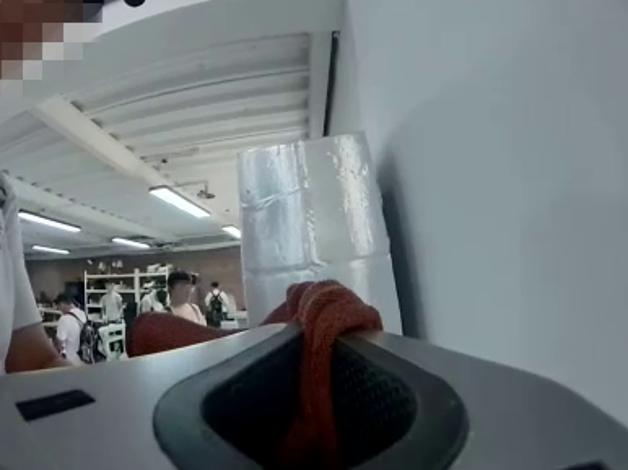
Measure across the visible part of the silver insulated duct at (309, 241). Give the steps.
Actual size ≈ 35.5 cm
Opposite edges: (239, 252), (385, 231)
Size in the image = sqrt((385 - 239)^2 + (252 - 231)^2) = 148 px
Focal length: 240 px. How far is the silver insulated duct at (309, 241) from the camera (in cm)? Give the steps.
Distance = focal length * actual size / size in the image = 240 * 35.5 / 148 = 57.6 cm
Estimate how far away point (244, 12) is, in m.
0.865
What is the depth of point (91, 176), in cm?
234.5
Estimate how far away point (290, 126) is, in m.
2.209
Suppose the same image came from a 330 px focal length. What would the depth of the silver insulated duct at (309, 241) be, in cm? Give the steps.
Distance = focal length * actual size / size in the image = 330 * 35.5 / 148 = 79.2 cm
